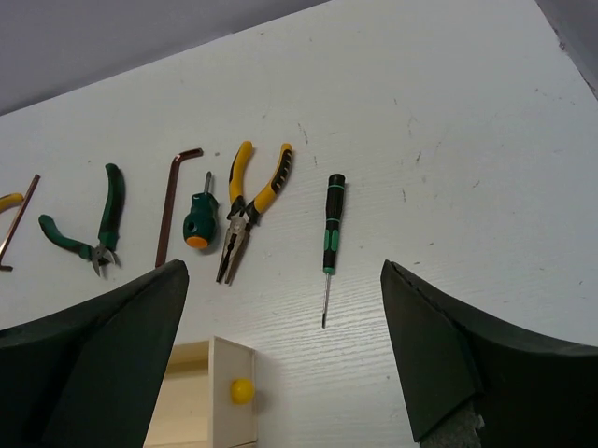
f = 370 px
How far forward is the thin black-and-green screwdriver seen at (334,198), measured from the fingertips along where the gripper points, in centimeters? 16.6 cm
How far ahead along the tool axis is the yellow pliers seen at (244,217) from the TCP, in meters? 0.168 m
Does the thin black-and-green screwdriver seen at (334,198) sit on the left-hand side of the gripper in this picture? No
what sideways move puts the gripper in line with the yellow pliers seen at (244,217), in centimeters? Left by 5.2 cm
